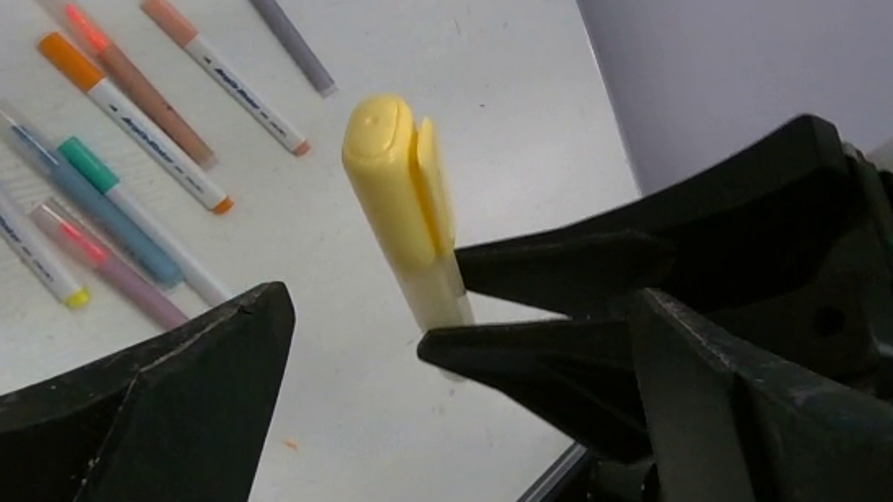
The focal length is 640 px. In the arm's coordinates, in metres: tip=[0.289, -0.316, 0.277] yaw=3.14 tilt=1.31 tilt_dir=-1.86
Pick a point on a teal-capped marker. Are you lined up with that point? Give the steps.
Teal-capped marker: at (74, 149)
Going straight down, the gripper lands at: (110, 365)
Error right in the picture ≈ -0.037 m
Error up in the picture ≈ 0.102 m
Picture right, in the arm's axes = (cos(yaw), sin(yaw)) = (cos(3.14), sin(3.14)) = (-1.000, 0.002)
Picture up, in the arm's axes = (-sin(yaw), cos(yaw)) = (-0.002, -1.000)
Move = error right × picture right + error up × picture up = -0.037 × (-1.000, 0.002) + 0.102 × (-0.002, -1.000) = (0.037, -0.102) m
New position = tip + move = (0.289, -0.316) + (0.037, -0.102) = (0.326, -0.418) m
Distance to move = √(0.037² + (-0.102)²) = 0.109 m
Lined up (within 0.02 m)? 0.109 ≥ 0.02, so no
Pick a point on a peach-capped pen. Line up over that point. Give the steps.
Peach-capped pen: at (157, 8)
Going straight down, the gripper lands at: (110, 365)
Error right in the picture ≈ -0.012 m (measured in the arm's xy plane; from this camera angle, the point appears right of the landing spot)
Error up in the picture ≈ 0.194 m
Picture right, in the arm's axes = (cos(yaw), sin(yaw)) = (cos(3.14), sin(3.14)) = (-1.000, 0.002)
Picture up, in the arm's axes = (-sin(yaw), cos(yaw)) = (-0.002, -1.000)
Move = error right × picture right + error up × picture up = -0.012 × (-1.000, 0.002) + 0.194 × (-0.002, -1.000) = (0.012, -0.194) m
New position = tip + move = (0.289, -0.316) + (0.012, -0.194) = (0.301, -0.510) m
Distance to move = √(0.012² + (-0.194)²) = 0.194 m
Lined up before the move (within 0.02 m)? 0.194 ≥ 0.02, so no
